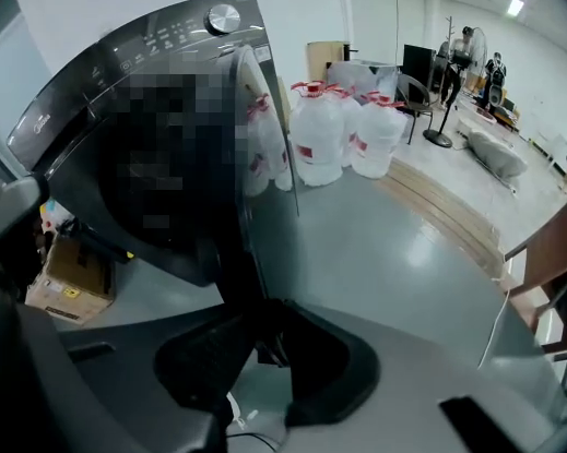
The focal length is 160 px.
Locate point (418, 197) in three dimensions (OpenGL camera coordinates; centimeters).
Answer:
(87.8, 18.5, -89.5)

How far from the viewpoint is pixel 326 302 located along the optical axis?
59.9 cm

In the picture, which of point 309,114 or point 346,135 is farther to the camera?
point 346,135

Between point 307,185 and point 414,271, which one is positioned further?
point 307,185

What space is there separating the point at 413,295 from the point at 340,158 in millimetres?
753

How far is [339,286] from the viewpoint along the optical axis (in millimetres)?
624

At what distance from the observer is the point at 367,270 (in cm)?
63.8

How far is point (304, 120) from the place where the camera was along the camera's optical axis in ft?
2.169

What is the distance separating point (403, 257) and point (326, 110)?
73.5 centimetres

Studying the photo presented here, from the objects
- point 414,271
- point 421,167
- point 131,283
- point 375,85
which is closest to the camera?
point 414,271

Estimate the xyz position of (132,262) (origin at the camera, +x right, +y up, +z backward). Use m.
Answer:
(-1.015, -0.253, -0.846)

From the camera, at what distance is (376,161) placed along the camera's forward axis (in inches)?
35.94

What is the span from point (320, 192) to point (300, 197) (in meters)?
0.114

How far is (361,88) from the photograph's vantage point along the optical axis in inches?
42.38

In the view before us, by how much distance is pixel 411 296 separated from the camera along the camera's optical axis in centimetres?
54.9

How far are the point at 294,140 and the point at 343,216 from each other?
0.457m

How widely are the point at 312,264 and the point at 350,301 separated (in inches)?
8.28

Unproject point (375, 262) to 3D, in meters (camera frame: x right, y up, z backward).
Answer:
(0.391, -0.154, -0.648)

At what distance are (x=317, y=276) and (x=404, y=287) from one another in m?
0.369

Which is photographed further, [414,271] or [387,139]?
[387,139]

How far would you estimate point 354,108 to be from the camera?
2.667 ft

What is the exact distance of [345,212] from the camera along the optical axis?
2.640 feet

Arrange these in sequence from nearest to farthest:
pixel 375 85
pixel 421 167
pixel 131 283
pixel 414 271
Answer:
pixel 414 271
pixel 131 283
pixel 375 85
pixel 421 167
